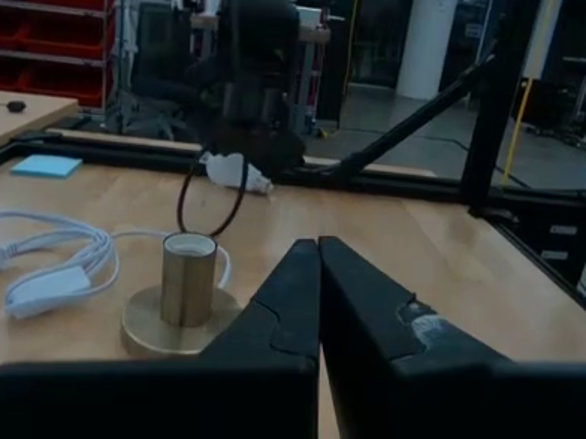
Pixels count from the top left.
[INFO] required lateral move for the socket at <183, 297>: left
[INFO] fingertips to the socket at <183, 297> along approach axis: 22.8 cm
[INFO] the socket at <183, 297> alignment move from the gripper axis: left: 8.1 cm, then down: 16.6 cm
